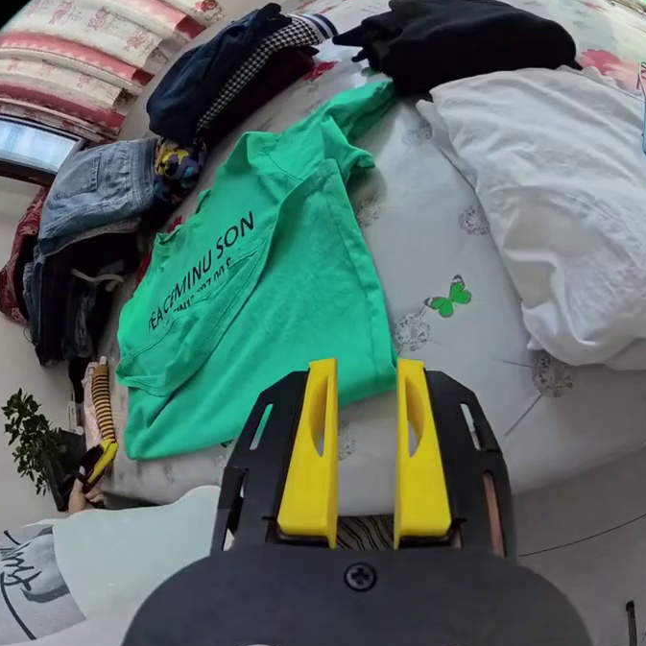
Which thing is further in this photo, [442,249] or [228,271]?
[228,271]

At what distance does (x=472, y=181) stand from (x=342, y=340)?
18.7cm

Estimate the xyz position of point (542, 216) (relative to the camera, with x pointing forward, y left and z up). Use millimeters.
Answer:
(127, -132, 72)

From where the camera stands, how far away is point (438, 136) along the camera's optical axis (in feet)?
0.785

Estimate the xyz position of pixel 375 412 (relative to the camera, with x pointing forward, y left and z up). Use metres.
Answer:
(0.225, -0.046, -0.078)

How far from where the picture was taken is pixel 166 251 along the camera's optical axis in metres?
0.552

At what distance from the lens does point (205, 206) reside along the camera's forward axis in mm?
485

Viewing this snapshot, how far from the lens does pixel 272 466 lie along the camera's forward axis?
0.070 metres

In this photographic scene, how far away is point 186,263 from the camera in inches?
19.12

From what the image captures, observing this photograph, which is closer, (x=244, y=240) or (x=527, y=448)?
(x=527, y=448)

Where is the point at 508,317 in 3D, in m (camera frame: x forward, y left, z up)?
(0.181, -0.144, 0.009)

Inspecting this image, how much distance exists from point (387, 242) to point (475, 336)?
12.5 centimetres

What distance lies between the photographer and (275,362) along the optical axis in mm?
297

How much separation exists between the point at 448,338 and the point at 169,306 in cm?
49.3

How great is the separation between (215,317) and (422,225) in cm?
29.4

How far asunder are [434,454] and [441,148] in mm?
306

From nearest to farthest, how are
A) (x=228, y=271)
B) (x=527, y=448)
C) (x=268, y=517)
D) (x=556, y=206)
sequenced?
(x=268, y=517) → (x=556, y=206) → (x=527, y=448) → (x=228, y=271)

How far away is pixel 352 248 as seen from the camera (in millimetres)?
257

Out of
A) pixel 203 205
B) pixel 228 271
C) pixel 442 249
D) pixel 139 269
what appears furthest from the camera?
pixel 139 269

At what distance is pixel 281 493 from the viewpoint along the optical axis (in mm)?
62

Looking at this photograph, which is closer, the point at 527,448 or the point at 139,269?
the point at 527,448

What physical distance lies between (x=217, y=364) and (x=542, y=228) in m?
0.383

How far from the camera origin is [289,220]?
12.64 inches
